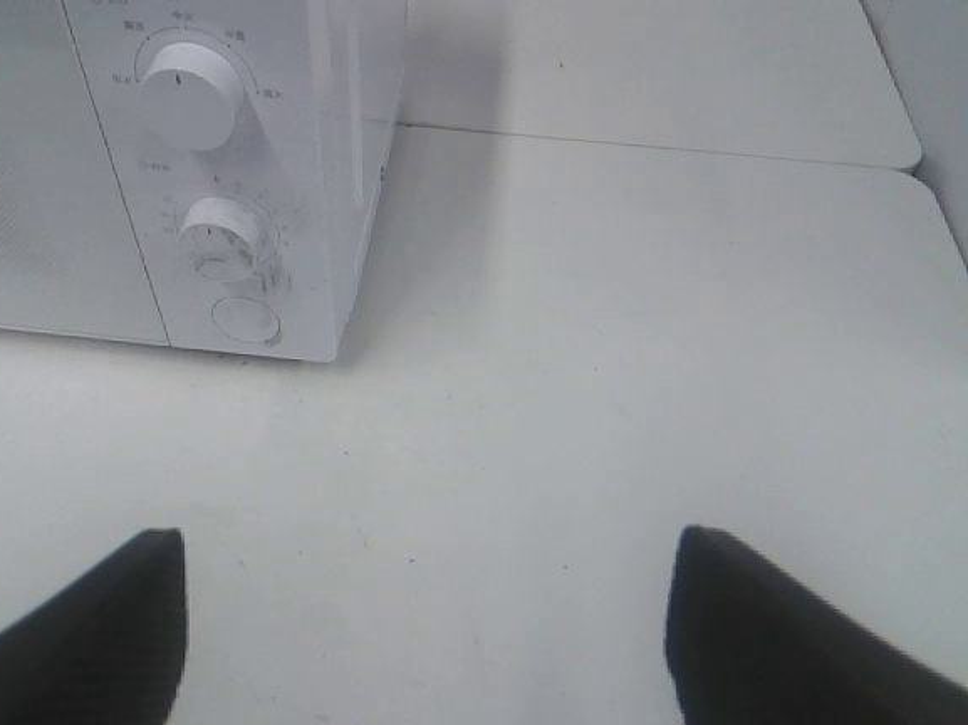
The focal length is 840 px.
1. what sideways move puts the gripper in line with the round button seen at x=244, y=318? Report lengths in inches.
left 3.6 inches
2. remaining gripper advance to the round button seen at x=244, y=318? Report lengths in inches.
12.5 inches
